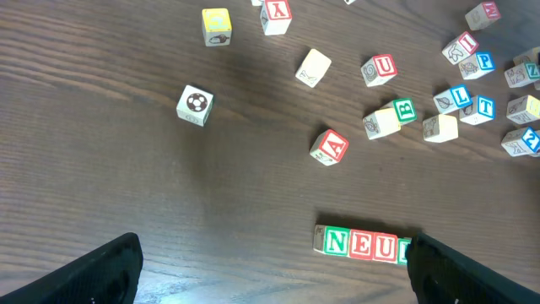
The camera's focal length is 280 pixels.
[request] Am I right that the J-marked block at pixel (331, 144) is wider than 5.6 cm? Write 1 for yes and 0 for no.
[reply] 0
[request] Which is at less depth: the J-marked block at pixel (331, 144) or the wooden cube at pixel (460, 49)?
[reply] the J-marked block
